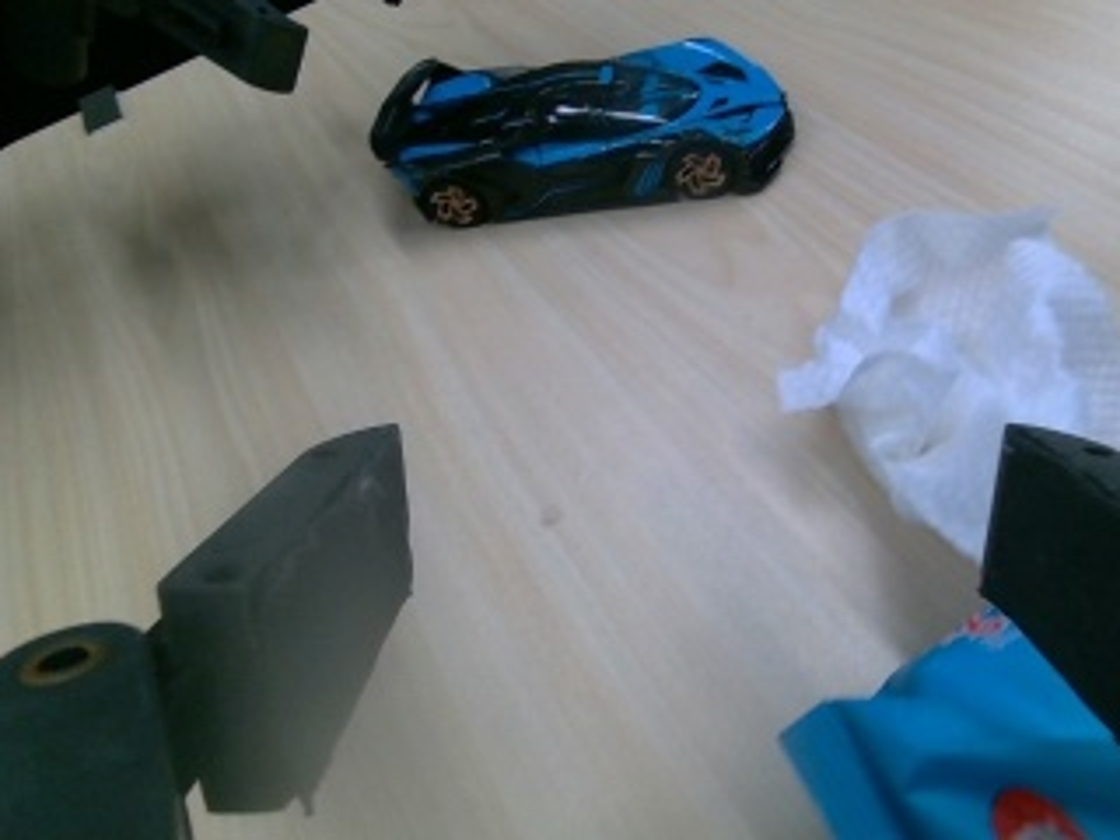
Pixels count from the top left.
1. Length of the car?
The actual length of the car is close to 0.149 m.
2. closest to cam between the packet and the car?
Comparing the packet and the car, the smaller distance from the camera belongs to the packet.
